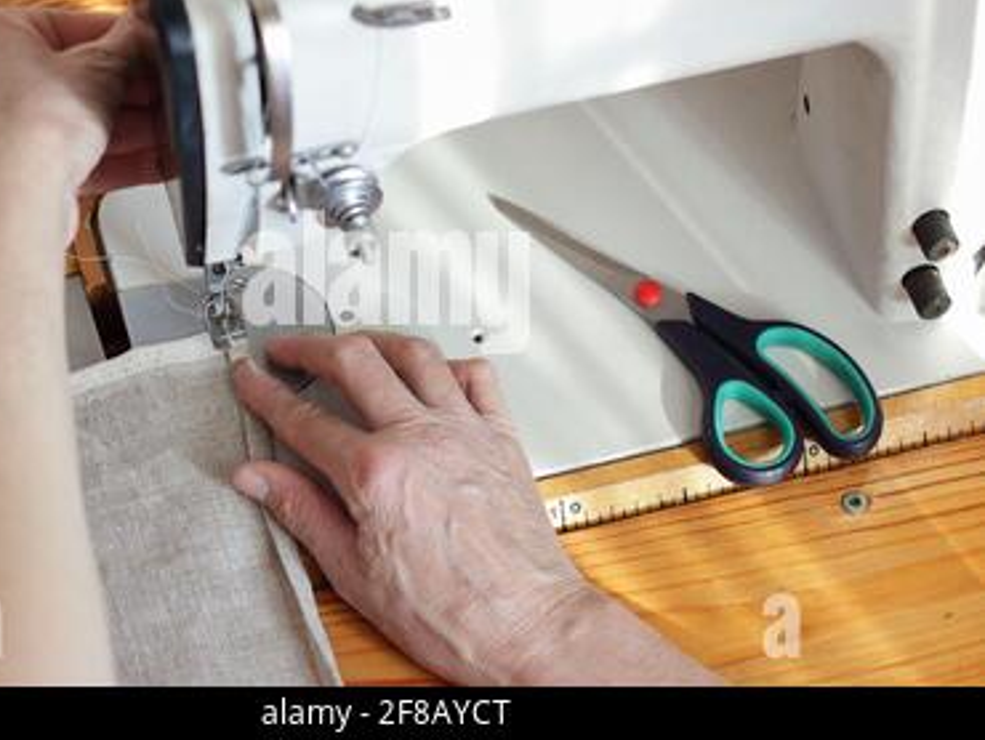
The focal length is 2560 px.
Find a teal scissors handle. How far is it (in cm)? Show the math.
Position in the image: (784, 384)
Edges: (688, 302), (879, 437)
Apparent size = √((879 - 688)² + (437 - 302)²) = 234 px
True size ≈ 10.7 cm
Depth = focal length · true size / apparent size = 2560 · 10.7 / 234 = 117.1 cm
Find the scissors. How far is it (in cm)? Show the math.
Position in the image: (730, 360)
Edges: (491, 198), (863, 453)
Apparent size = √((863 - 491)² + (453 - 198)²) = 451 px
True size ≈ 20.7 cm
Depth = focal length · true size / apparent size = 2560 · 20.7 / 451 = 117.5 cm
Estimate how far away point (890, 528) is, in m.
1.129
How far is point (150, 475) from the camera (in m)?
1.123
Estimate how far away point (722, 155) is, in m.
1.262
